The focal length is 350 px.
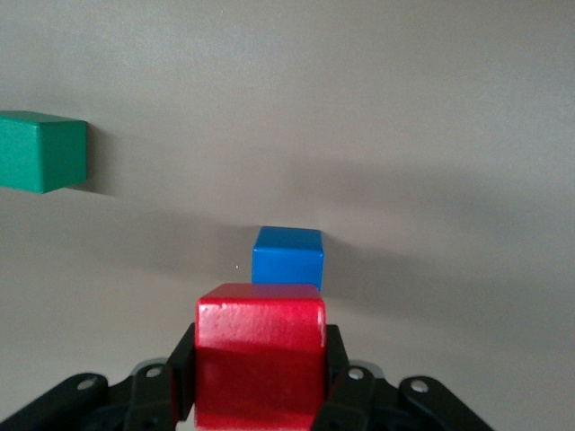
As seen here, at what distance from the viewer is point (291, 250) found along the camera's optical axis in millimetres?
243

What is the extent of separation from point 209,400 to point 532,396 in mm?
331

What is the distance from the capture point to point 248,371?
0.135 meters

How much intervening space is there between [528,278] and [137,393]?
1.005 feet

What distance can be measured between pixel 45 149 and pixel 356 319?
0.273 metres

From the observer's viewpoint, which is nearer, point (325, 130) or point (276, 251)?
point (276, 251)

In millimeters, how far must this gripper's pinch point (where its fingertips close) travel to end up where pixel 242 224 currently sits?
138

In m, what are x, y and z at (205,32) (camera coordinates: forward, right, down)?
(0.248, -0.061, -0.132)

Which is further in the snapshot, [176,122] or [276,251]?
[176,122]

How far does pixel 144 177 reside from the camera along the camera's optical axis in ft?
0.921

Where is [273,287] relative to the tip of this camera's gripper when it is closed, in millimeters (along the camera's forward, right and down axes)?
(6, 3, -25)

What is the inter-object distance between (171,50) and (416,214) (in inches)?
8.83

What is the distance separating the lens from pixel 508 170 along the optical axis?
26.4 cm

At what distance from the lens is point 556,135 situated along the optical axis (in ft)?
0.836

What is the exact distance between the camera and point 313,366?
0.442 ft

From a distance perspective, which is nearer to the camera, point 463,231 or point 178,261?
point 463,231

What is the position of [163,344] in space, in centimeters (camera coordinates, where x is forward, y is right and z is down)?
(32.7, -12.0, 12.0)

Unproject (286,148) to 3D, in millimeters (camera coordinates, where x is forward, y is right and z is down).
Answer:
(268, -3, -53)

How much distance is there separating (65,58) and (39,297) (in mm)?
213

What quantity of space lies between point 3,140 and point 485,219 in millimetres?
353

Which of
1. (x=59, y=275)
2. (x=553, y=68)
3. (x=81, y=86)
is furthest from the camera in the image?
(x=59, y=275)

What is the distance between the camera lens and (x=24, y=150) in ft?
0.753

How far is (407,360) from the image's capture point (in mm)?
317

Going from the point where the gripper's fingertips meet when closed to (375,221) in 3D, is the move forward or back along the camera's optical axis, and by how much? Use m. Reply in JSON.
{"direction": "forward", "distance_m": 0.117}

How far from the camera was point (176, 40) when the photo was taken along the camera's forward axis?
0.822 ft

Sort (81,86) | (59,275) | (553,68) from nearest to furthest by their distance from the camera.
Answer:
1. (553,68)
2. (81,86)
3. (59,275)

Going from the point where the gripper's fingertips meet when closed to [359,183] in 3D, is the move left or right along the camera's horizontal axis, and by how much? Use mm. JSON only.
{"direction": "right", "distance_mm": 66}
